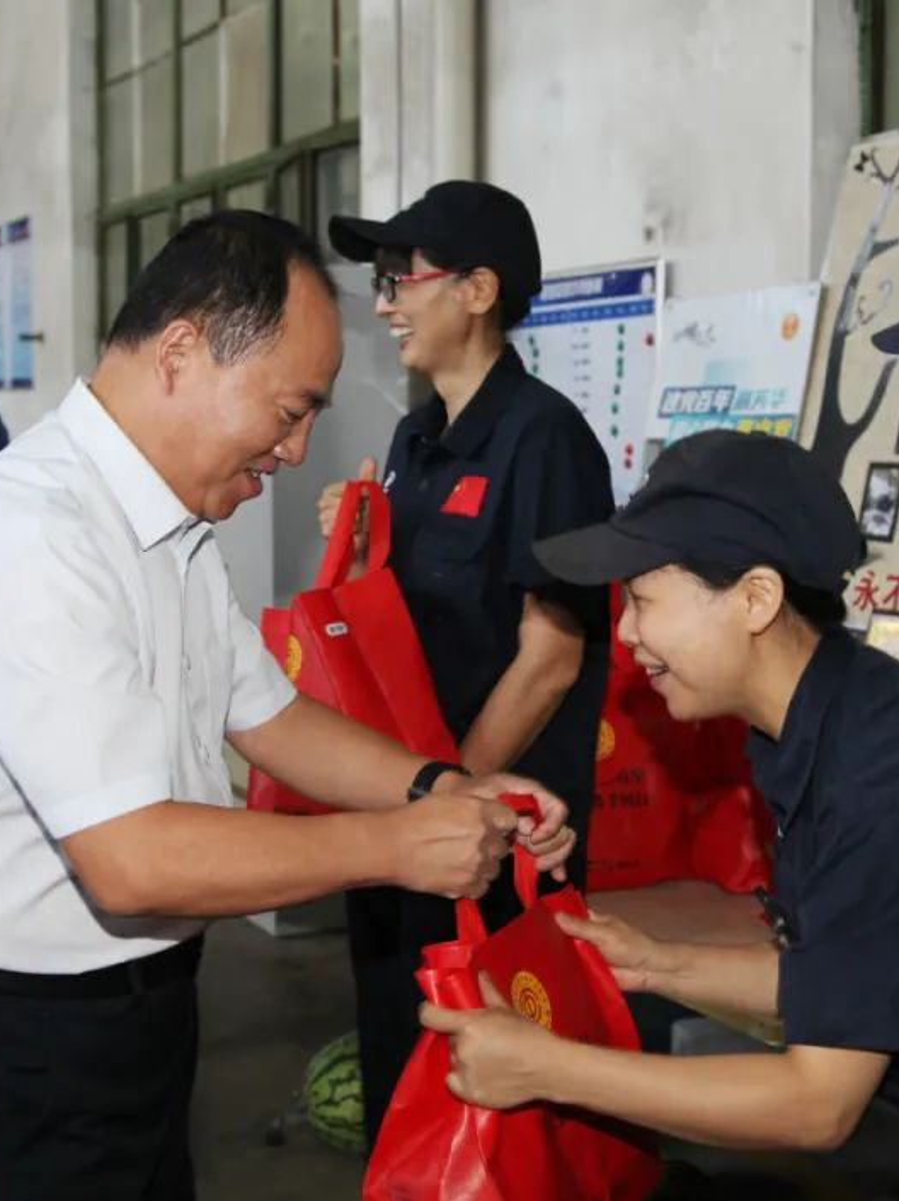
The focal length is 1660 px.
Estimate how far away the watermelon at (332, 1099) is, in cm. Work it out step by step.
Opposite edges: (346, 1032), (354, 1153)
Real span ≈ 23.7 cm
Span in pixels = √((354 − 346)² + (1153 − 1032)²) = 121 px
Depth = focal length × real span ÷ span in pixels = 1660 × 23.7 ÷ 121 = 325.1 cm
